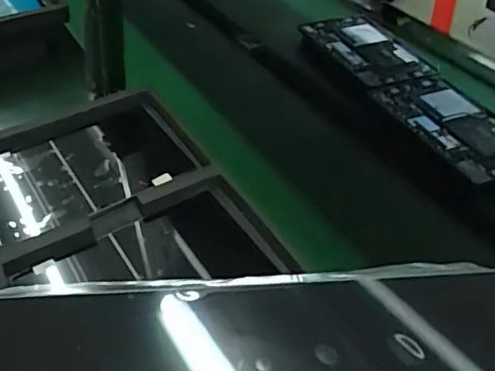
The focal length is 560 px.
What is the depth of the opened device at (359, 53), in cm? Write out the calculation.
Edge pixels: (298, 26), (436, 73)
Real span: about 30.0 cm
Span in pixels = sqrt((436 - 298)^2 + (73 - 26)^2) = 146 px
Distance from the camera = focal length * real span / span in pixels = 560 * 30.0 / 146 = 115.1 cm
